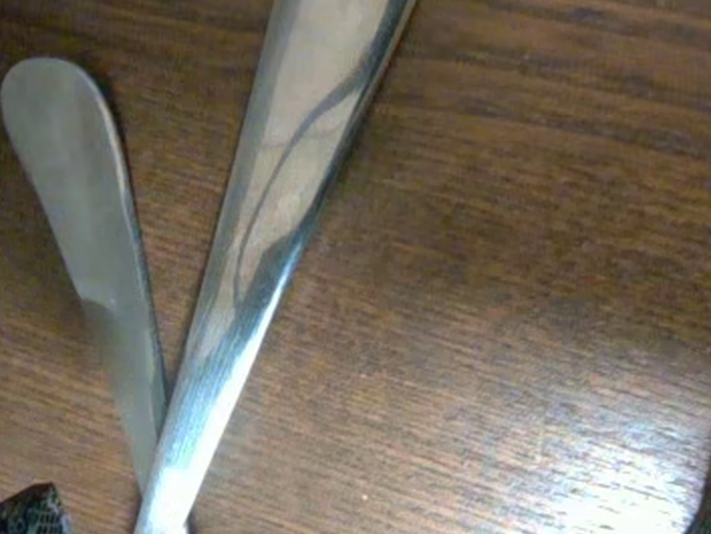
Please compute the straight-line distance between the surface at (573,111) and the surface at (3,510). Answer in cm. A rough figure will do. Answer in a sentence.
The segment joining the surface at (573,111) and the surface at (3,510) has a length of 9 cm.
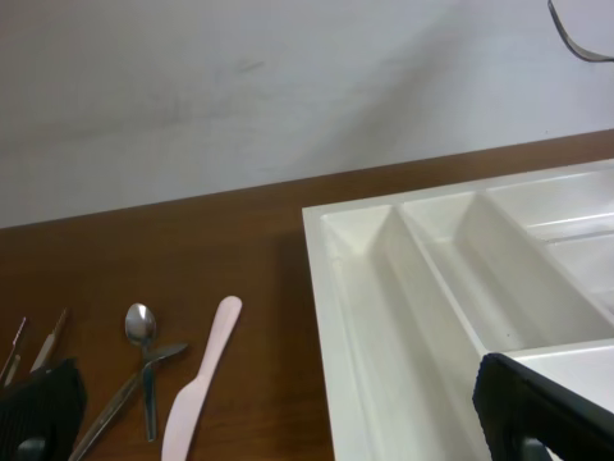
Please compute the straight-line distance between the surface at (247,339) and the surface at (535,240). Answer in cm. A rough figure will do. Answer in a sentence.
The segment joining the surface at (247,339) and the surface at (535,240) has a length of 25 cm.
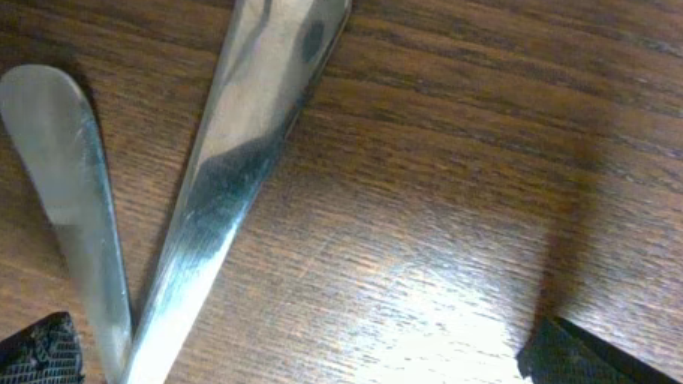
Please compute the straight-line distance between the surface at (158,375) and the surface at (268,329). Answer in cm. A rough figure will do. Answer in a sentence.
The segment joining the surface at (158,375) and the surface at (268,329) has a length of 3 cm.
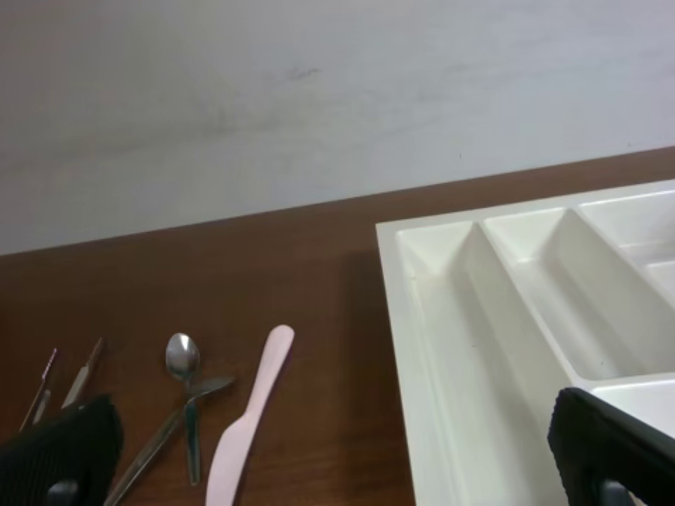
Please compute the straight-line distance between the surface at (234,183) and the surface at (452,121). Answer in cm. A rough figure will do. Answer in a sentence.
The segment joining the surface at (234,183) and the surface at (452,121) has a length of 29 cm.
